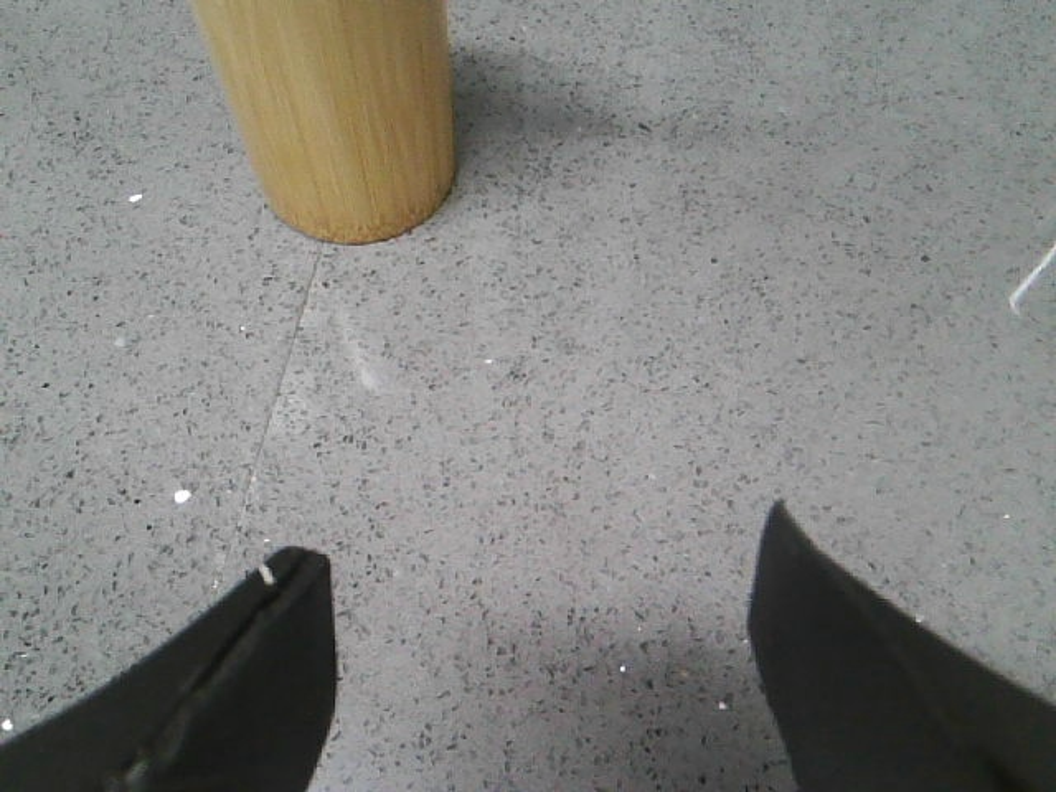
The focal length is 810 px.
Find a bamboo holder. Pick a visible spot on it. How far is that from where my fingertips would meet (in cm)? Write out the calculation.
Where the fingertips would meet: pixel (543, 600), depth: about 11.7 cm
Bamboo holder: pixel (335, 83), depth: about 25.4 cm
Ahead = object depth - fingertip depth = 25.4 - 11.7 = 13.7 cm
Right of the fingertips: about -6.1 cm
Down from the fingertips: about -12.3 cm
Distance = sqrt(ahead^2 + right^2 + down^2) = sqrt(13.7^2 + (-6.1)^2 + (-12.3)^2) = 19.4 cm
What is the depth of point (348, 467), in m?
0.277
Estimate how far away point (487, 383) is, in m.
0.294
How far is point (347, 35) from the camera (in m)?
0.240
